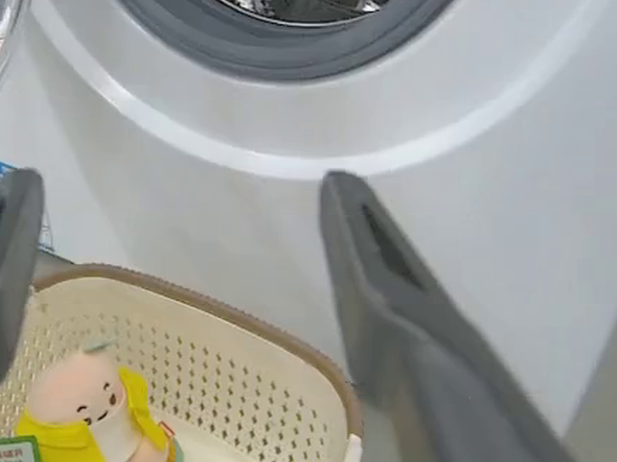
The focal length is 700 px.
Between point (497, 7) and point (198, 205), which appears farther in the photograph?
point (198, 205)

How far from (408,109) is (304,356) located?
19.9 centimetres

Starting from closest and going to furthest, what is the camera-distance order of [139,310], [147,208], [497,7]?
[497,7] → [139,310] → [147,208]

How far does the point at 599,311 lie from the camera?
1.748ft

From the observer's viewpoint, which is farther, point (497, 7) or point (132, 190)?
point (132, 190)

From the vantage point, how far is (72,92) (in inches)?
24.00

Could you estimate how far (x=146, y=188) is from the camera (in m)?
0.643

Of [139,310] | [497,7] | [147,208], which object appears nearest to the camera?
[497,7]

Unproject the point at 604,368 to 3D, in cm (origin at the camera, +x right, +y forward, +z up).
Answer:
(28.8, 77.7, -13.3)

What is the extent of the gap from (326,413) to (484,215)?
0.187 m

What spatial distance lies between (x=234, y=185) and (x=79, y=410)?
0.729 feet

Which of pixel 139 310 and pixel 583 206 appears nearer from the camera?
pixel 583 206

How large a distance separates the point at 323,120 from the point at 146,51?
0.547ft

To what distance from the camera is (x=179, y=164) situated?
1.997 feet

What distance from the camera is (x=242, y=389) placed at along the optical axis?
0.600 meters

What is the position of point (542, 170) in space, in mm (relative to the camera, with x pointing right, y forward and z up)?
(148, 485, 41)

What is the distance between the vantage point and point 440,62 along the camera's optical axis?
0.485 metres

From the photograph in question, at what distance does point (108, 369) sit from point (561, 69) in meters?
0.367

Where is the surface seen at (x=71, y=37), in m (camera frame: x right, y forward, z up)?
(-0.213, 0.590, 0.176)

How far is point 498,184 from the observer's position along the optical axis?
50.2 centimetres

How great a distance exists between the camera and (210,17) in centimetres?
56.8

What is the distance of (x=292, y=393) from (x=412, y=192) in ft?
0.602

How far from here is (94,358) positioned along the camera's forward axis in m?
0.513
